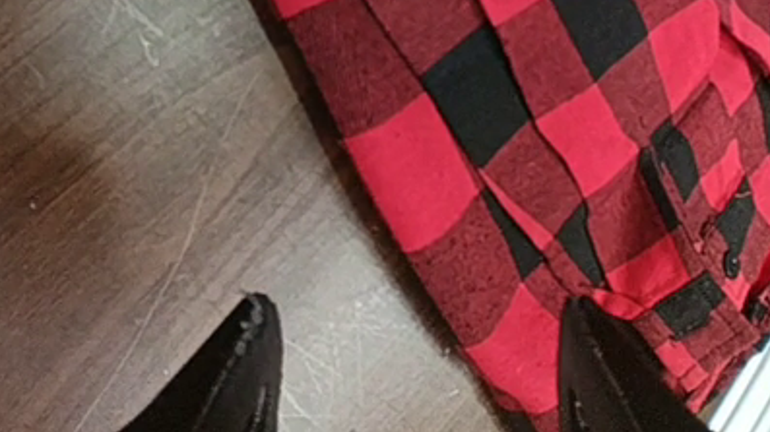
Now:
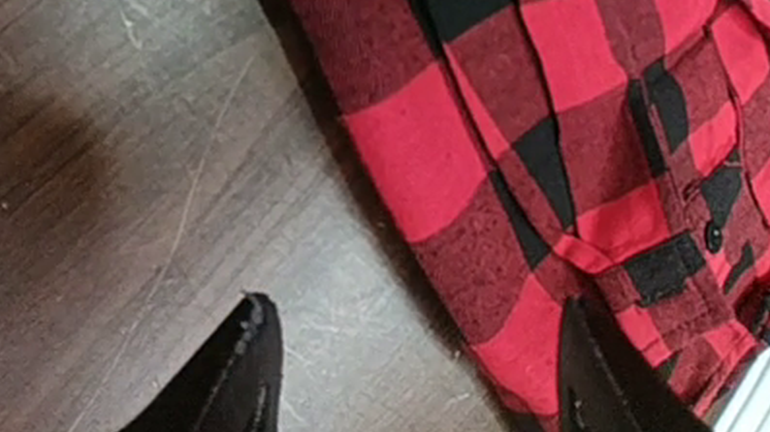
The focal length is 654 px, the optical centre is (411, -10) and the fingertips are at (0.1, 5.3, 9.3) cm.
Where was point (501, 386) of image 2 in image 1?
[494, 386]
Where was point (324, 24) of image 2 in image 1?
[325, 57]
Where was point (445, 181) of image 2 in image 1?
[437, 196]
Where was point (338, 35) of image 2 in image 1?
[338, 67]
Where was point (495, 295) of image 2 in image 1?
[487, 301]
